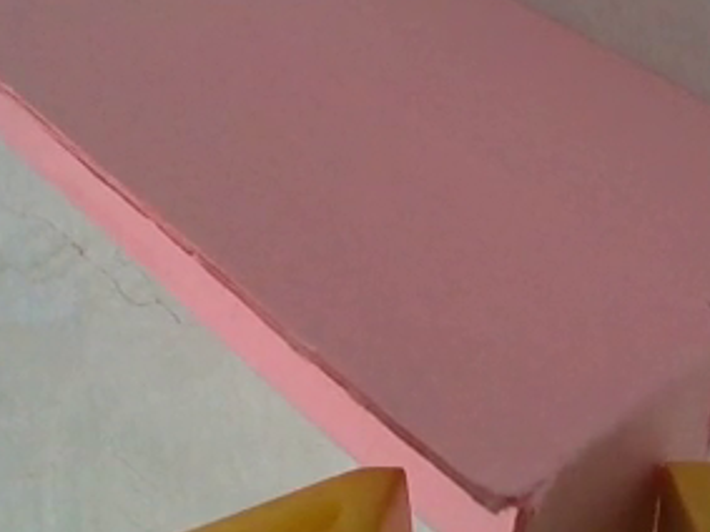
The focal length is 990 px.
range to the point at column 184, row 76 (centimeters): 12
depth to the point at column 204, row 124 (centimeters): 11
camera range to the point at column 134, row 141 (centimeters): 10
the point at column 339, row 468 z distance from camera (centimeters): 28
point-to-point distance the point at column 149, row 314–the point at column 204, row 124 (centimeters): 22
the point at column 149, row 314 distance from lens (centimeters): 32
